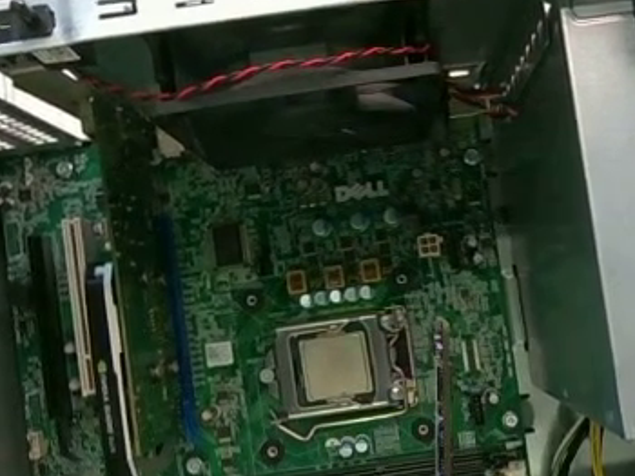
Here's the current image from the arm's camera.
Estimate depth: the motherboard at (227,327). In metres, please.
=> 0.357
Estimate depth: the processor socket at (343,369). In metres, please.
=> 0.352
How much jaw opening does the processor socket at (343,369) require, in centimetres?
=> 6.6
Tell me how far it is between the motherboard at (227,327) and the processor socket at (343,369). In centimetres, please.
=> 6.1
